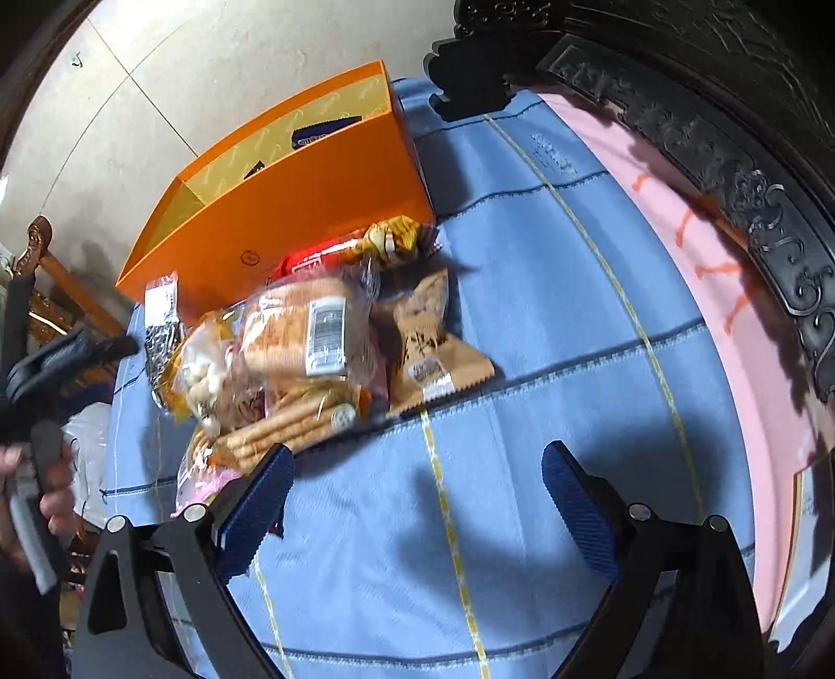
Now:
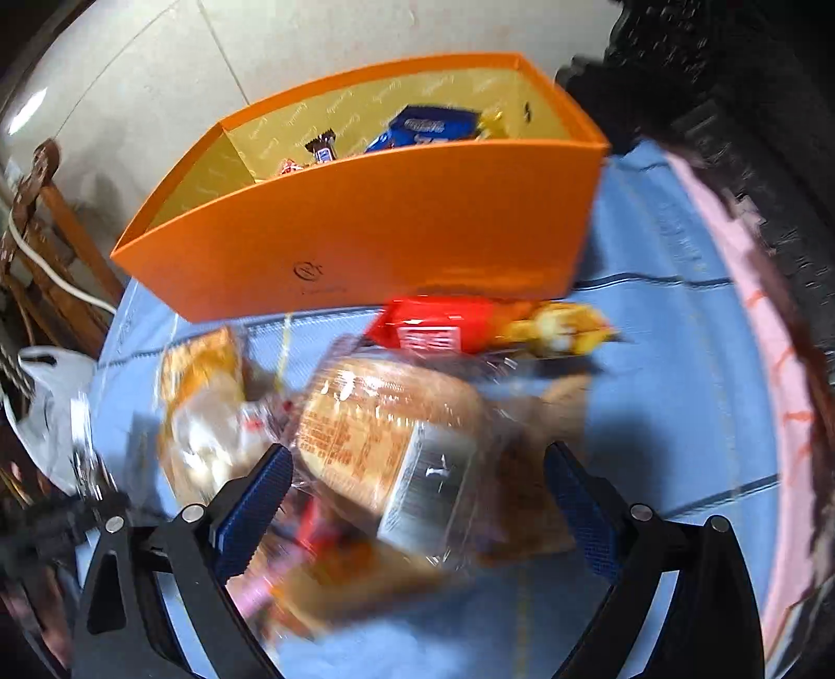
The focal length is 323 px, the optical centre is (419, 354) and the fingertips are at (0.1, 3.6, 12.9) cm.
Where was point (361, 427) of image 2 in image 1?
[280, 321]
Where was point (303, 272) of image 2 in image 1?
[247, 259]
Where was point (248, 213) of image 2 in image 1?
[203, 229]
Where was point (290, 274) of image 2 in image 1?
[240, 263]
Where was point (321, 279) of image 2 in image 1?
[259, 261]
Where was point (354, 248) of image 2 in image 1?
[271, 231]
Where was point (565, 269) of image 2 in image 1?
[422, 201]
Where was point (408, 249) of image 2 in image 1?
[304, 221]
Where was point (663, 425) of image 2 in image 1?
[533, 300]
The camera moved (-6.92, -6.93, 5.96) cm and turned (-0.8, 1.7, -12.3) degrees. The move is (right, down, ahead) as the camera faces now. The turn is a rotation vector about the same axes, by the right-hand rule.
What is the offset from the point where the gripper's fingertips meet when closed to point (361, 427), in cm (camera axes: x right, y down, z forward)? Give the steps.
Match in image 1: (280, 321)
Lens distortion: too large to triangulate
Depth by eye ≈ 11.1 cm
Right of the camera = (x − centre x) × depth ÷ focal length = (361 − 419) × 11.1 ÷ 323 = -2.0 cm
Down from the camera = (y − centre y) × depth ÷ focal length = (427 − 354) × 11.1 ÷ 323 = 2.5 cm
Offset = (right, down, depth) − fingertips = (-2.0, 2.5, 11.1) − (0.1, 3.6, 12.9) = (-2.1, -1.1, -1.8) cm
Would the fingertips close on that exact spot? maybe
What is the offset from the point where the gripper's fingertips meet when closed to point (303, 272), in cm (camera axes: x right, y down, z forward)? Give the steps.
Match in image 1: (247, 259)
Lens distortion: too large to triangulate
Depth by eye ≈ 18.6 cm
Right of the camera ≈ -7.1 cm
Down from the camera ≈ -5.1 cm
Offset = (right, down, depth) − fingertips = (-7.1, -5.1, 18.6) − (0.1, 3.6, 12.9) = (-7.2, -8.7, 5.7) cm
Would the fingertips close on that exact spot? no
